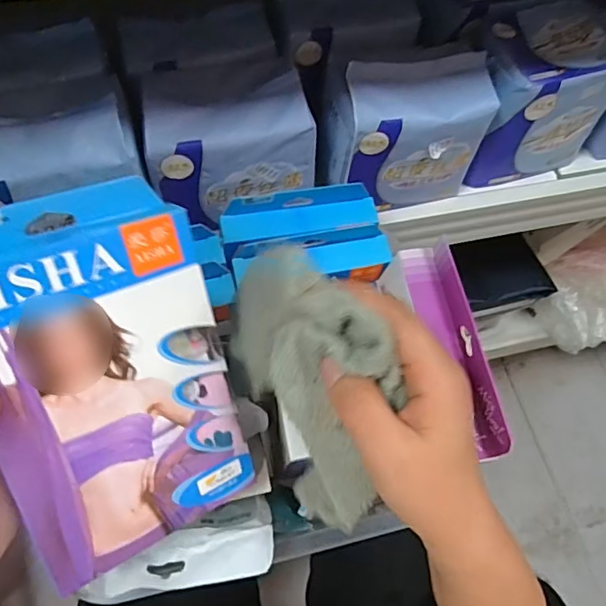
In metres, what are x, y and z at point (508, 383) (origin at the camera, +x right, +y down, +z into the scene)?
(0.410, 0.161, 1.065)

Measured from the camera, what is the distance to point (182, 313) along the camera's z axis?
0.962ft

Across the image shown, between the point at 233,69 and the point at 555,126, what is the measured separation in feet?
0.905

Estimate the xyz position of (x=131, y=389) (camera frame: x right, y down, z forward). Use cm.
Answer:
(-9.1, 4.6, 28.9)

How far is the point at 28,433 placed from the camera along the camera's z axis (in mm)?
267

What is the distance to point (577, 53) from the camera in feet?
1.383

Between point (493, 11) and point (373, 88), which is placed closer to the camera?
point (373, 88)

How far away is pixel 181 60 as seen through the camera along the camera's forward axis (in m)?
0.411

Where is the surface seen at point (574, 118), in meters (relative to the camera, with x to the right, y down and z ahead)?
(0.235, -0.160, 0.454)

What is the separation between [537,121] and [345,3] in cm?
19.0

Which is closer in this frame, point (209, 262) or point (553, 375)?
point (209, 262)

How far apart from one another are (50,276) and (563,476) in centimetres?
100.6

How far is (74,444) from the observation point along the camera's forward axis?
28.0 centimetres

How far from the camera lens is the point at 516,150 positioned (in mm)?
469

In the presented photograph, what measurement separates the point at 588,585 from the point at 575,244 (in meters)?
0.596

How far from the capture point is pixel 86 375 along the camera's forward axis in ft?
0.910

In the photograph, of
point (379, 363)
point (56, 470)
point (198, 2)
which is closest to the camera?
point (379, 363)

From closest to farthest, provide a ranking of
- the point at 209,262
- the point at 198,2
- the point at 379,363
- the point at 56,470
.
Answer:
the point at 379,363 → the point at 56,470 → the point at 209,262 → the point at 198,2

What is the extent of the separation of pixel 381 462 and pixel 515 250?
2.116ft

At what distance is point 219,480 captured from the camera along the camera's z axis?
331 mm

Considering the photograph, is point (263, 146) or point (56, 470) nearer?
point (56, 470)

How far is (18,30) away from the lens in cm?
40.6

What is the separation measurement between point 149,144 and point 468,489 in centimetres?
29.5
